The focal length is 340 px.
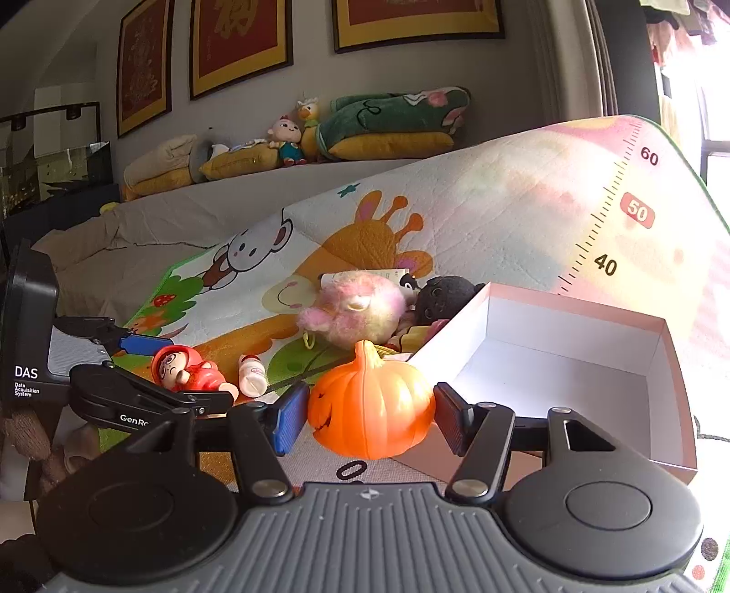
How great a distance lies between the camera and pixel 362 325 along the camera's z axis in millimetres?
319

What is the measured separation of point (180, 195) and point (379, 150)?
105.5cm

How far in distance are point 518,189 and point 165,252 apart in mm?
1478

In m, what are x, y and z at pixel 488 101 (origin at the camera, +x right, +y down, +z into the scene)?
(0.436, -0.758, 1.031)

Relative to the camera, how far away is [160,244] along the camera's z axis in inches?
59.74

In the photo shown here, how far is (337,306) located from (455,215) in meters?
0.237

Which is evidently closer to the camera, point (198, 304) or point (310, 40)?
point (198, 304)

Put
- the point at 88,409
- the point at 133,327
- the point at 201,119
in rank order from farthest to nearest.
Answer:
the point at 201,119
the point at 133,327
the point at 88,409

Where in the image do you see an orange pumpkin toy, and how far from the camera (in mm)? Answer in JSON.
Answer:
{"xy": [372, 406], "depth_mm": 110}

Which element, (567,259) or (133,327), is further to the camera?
(133,327)

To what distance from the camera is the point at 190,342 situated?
39.8 centimetres

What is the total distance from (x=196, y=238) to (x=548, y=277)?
1506 mm

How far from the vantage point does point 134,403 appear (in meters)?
0.165

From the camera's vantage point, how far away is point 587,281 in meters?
0.361

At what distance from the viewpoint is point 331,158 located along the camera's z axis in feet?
3.838

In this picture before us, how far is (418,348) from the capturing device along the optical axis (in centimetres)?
29.6

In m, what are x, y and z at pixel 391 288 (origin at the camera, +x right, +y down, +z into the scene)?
(0.021, -0.020, 0.340)

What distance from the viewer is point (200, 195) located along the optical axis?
1.401m

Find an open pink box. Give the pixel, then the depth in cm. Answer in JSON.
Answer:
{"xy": [570, 365], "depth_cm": 29.6}
